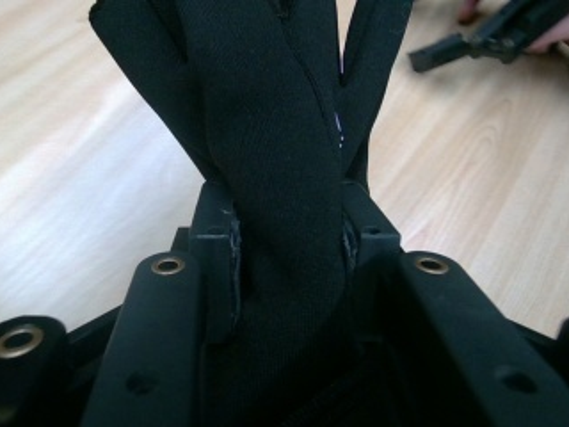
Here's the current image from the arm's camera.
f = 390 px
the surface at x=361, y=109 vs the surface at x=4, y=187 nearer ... The surface at x=361, y=109
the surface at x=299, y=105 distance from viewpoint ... 89mm
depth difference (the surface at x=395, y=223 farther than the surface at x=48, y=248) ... 60mm
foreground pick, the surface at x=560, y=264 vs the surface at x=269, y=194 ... The surface at x=269, y=194
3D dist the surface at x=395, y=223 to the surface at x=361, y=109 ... 182mm
